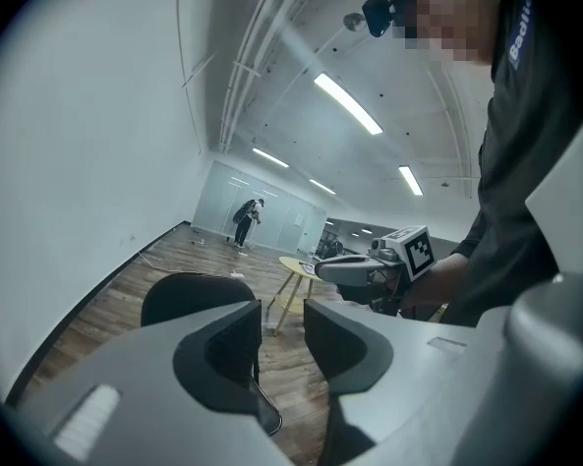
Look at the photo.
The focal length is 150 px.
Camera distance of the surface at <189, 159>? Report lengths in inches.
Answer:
92.2 in
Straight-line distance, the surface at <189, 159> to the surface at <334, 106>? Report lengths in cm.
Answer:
301.4 cm
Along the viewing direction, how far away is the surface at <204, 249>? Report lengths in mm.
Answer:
2803 mm
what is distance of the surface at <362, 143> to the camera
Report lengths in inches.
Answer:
119.5 in
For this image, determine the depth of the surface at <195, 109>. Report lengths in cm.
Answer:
149.3 cm
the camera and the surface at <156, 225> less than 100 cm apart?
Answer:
no
